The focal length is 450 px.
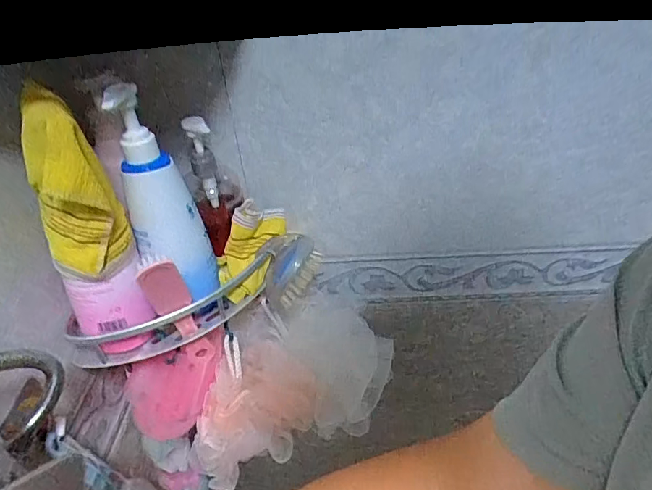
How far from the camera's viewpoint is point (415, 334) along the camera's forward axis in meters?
0.693

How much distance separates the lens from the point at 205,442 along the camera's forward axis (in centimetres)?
46.4

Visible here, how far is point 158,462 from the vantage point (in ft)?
1.815

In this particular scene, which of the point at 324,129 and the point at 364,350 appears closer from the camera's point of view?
the point at 324,129

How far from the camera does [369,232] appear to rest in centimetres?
56.2

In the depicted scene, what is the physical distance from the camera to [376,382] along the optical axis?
1.835 ft

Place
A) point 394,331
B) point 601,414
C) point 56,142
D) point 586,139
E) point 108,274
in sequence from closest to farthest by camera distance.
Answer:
point 601,414 < point 56,142 < point 108,274 < point 586,139 < point 394,331

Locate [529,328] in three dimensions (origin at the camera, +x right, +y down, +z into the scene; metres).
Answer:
(0.305, 0.126, 0.671)

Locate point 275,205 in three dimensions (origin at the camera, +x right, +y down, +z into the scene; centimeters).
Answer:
(-6.0, -4.7, 53.4)

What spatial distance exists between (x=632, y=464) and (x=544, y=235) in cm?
39.3

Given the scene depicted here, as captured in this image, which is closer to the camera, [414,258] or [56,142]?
[56,142]

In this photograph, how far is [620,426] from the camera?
0.720 ft

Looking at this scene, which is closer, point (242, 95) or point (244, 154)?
point (242, 95)

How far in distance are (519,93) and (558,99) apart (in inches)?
1.77

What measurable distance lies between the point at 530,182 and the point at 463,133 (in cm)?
11.2

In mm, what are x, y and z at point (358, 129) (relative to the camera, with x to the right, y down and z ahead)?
(32, -114, 441)

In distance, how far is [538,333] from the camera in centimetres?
67.3

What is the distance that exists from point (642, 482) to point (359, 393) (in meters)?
0.376

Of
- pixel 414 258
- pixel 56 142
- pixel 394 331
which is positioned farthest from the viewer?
pixel 394 331

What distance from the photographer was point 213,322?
47.3 cm

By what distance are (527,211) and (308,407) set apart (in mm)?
350

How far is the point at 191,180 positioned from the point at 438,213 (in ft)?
0.961

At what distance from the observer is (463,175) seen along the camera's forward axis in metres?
0.514
